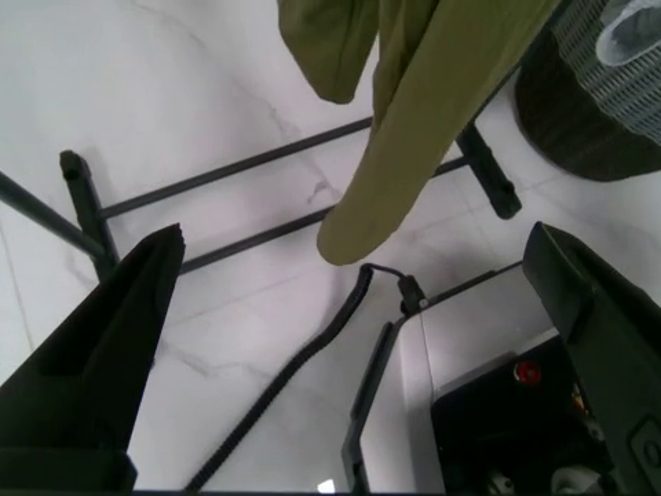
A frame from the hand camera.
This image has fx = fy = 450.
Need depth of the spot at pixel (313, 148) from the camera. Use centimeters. 86.5 cm
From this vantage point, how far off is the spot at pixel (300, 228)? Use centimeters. 81.9 cm
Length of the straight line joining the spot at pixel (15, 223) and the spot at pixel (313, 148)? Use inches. 21.4 in
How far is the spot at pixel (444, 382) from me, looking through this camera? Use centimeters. 52.4 cm
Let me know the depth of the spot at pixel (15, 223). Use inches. 29.7 in
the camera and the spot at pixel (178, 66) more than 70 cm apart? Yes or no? yes
